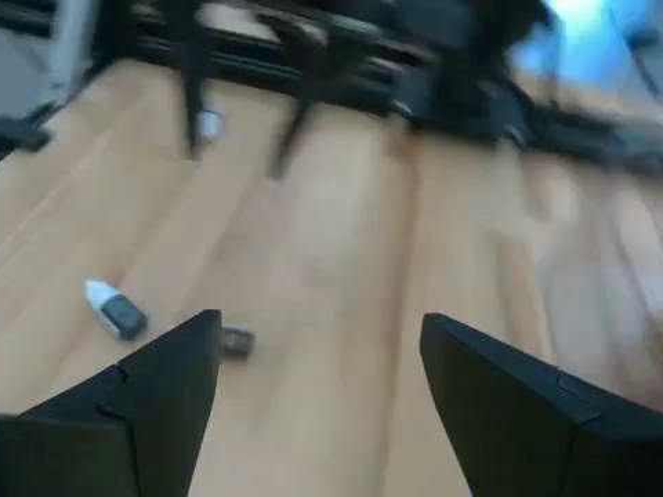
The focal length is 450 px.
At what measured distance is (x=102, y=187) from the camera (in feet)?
1.10

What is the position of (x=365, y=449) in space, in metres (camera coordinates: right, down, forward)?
(0.018, 0.107, 0.241)

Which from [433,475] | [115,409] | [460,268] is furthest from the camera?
[460,268]

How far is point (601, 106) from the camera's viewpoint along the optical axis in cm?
54.1

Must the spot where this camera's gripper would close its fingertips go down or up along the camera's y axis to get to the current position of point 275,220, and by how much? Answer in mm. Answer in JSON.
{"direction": "up", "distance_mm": 41}

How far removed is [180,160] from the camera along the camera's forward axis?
372mm

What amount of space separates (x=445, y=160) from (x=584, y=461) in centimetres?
39.4

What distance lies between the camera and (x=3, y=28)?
0.47 meters

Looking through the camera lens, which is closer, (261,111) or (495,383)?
(495,383)

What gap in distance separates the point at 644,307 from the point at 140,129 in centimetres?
42.9

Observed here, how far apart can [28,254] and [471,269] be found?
0.31m

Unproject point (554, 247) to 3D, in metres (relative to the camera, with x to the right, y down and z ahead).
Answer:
(0.176, 0.000, 0.373)

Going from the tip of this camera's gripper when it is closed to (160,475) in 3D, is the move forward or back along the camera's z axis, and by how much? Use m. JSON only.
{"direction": "back", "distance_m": 0.042}

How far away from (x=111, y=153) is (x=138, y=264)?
0.13m

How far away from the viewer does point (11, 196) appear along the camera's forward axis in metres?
0.31

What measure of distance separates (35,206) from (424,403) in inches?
11.91

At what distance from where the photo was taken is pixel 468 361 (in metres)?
0.09

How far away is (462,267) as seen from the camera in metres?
0.34

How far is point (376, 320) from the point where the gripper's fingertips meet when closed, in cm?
19.2

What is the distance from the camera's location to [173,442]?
72 mm

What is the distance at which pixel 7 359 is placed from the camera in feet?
0.77

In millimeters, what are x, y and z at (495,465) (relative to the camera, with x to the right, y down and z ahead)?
(28, 37, 78)

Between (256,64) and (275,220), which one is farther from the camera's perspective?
(256,64)

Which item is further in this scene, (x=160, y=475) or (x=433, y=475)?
(x=433, y=475)

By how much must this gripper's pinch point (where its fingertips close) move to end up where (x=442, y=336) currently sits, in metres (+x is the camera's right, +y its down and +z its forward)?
(0.023, -0.001, -0.014)

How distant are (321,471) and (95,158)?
298mm

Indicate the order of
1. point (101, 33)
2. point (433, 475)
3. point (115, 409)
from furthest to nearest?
point (101, 33)
point (433, 475)
point (115, 409)
